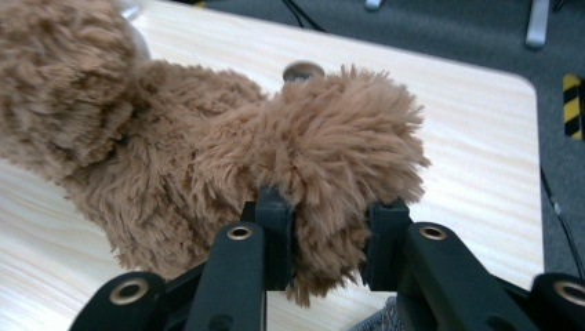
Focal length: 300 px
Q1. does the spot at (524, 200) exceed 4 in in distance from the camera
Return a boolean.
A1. true

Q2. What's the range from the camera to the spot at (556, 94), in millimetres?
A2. 1203 mm

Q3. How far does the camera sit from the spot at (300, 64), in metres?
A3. 0.367 m

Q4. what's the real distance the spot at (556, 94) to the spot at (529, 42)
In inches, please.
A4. 12.1 in

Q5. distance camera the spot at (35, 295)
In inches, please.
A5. 9.0 in

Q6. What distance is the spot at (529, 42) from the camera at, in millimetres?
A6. 1348 mm

